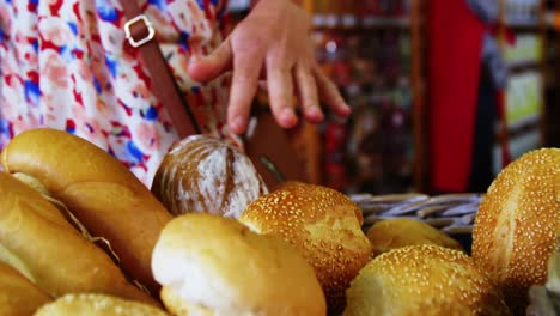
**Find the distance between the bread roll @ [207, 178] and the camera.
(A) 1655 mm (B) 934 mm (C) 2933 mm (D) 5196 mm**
B

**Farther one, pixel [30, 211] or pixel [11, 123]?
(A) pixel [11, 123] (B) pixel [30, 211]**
A

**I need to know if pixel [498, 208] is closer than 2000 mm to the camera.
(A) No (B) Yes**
B

